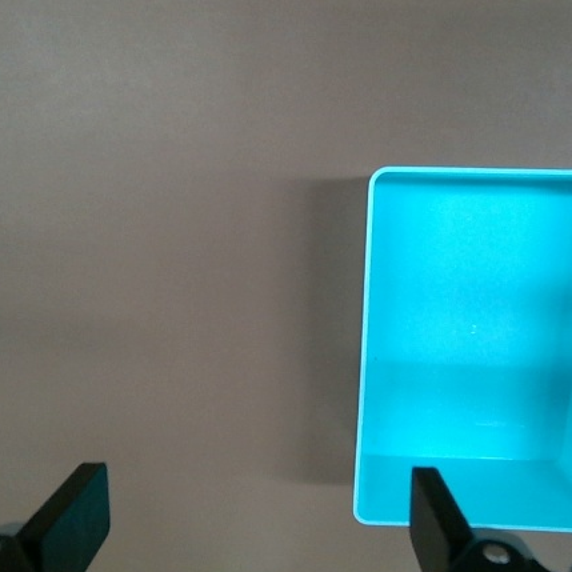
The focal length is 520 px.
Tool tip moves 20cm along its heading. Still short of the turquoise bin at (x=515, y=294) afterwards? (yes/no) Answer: yes
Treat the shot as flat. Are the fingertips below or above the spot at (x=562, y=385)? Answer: below
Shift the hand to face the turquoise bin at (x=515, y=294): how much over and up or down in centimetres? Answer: right 22.9cm, then up 1.6cm
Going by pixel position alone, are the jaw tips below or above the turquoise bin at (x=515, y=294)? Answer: below
